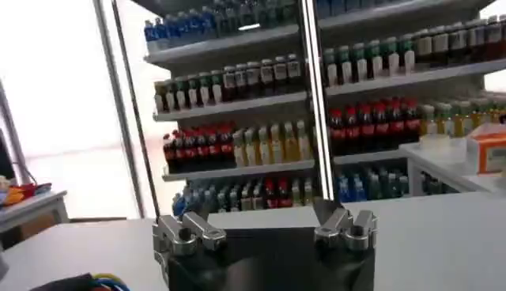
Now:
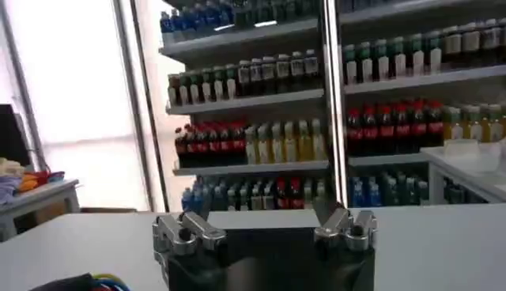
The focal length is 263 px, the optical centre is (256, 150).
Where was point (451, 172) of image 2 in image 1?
[428, 167]
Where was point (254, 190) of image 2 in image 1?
[243, 193]
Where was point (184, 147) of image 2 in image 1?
[173, 153]
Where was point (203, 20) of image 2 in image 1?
[187, 28]
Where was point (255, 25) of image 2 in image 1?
[239, 31]
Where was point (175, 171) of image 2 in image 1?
[164, 177]
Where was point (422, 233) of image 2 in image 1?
[397, 222]
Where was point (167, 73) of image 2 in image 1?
[153, 80]
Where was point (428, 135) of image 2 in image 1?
[406, 132]
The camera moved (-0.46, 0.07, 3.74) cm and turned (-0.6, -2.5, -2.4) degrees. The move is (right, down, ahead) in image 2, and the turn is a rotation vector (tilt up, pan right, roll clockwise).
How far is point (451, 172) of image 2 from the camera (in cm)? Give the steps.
In image 1: (428, 167)
Lens distortion: small
Without the rotation = (428, 167) rotated by (0.6, 2.5, 2.4) degrees = (444, 172)
Disparity in x = 444 − 451 = -7 px, too small to triangulate
Estimated depth ≈ 89.5 cm
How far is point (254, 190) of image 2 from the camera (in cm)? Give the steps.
In image 1: (243, 193)
Lens distortion: small
Without the rotation = (243, 193) rotated by (0.6, 2.5, 2.4) degrees = (253, 190)
Disparity in x = 253 − 254 = -1 px, too small to triangulate
Estimated depth ≈ 145.7 cm
